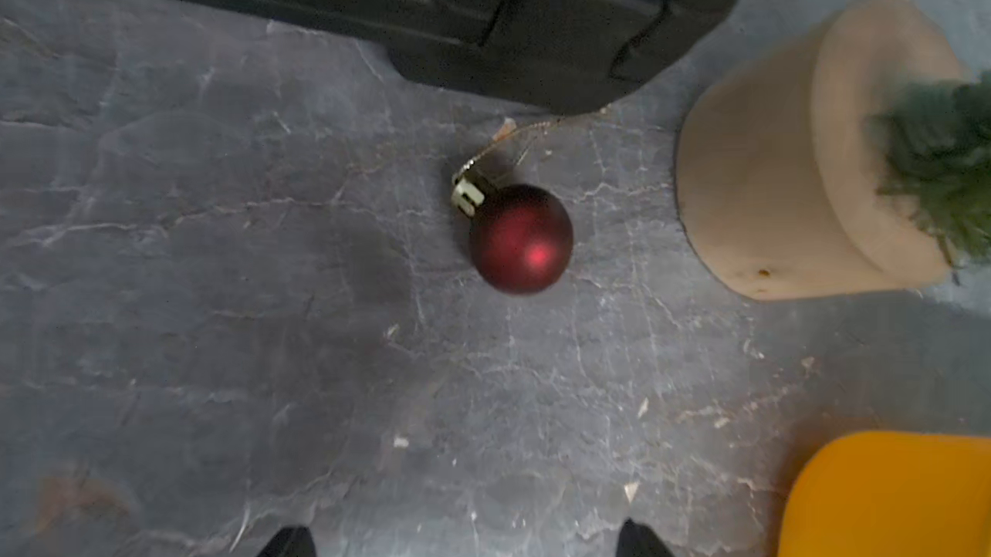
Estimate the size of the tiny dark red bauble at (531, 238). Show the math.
Actual size ≈ 2.7 cm
Edges: (470, 238), (573, 238)
Size in pixels = 573 - 470 = 103 px
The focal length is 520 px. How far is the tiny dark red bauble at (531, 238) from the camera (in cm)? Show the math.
Depth = focal length · actual size / size in pixels = 520 · 2.7 / 103 = 13.6 cm
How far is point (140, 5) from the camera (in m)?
0.125
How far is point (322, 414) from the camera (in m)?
0.131
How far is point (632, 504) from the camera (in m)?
0.161
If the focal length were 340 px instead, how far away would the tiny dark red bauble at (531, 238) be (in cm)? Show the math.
Depth = focal length · actual size / size in pixels = 340 · 2.7 / 103 = 8.9 cm
